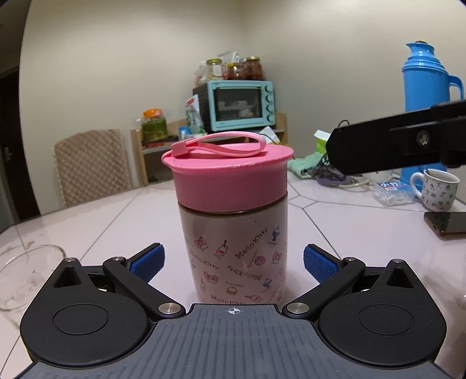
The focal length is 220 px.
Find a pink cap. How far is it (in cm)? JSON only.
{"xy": [212, 180], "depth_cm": 12.0}
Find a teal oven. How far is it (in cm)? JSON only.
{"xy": [229, 104], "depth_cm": 117.7}
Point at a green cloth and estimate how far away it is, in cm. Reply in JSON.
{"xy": [300, 166], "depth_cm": 51.9}
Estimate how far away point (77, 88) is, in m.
0.912
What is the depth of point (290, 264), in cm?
23.3
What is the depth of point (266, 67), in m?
1.232
